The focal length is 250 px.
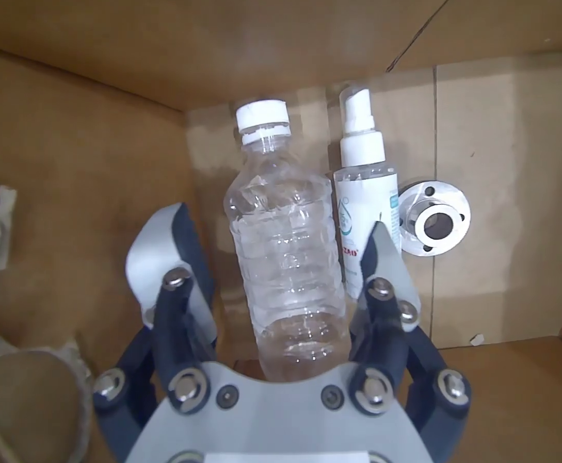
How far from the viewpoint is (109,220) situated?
4.48 inches

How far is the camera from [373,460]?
4.8 centimetres

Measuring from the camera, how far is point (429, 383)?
71 mm

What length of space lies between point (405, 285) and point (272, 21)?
10.8 centimetres

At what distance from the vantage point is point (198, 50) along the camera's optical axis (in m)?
0.096

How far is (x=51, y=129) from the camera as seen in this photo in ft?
0.290

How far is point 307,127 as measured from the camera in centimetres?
17.3

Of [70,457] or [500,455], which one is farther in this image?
[500,455]

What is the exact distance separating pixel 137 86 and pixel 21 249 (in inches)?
3.62

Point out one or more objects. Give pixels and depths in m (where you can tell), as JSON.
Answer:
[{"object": "clear plastic bottle", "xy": [282, 237]}, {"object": "white spray bottle", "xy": [367, 176], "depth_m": 0.144}, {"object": "metal flange", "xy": [433, 218], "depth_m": 0.166}]

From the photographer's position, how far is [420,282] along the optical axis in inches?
7.74

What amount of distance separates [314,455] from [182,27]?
125mm

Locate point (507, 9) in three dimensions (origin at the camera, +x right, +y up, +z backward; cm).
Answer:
(9.2, 9.0, -8.5)

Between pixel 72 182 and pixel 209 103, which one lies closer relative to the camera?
pixel 72 182

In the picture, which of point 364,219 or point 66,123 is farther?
point 364,219

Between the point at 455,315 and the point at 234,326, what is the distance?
190 millimetres

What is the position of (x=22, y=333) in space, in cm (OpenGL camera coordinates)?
(-8.5, -3.4, -7.6)

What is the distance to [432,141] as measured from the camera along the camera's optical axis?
0.167m
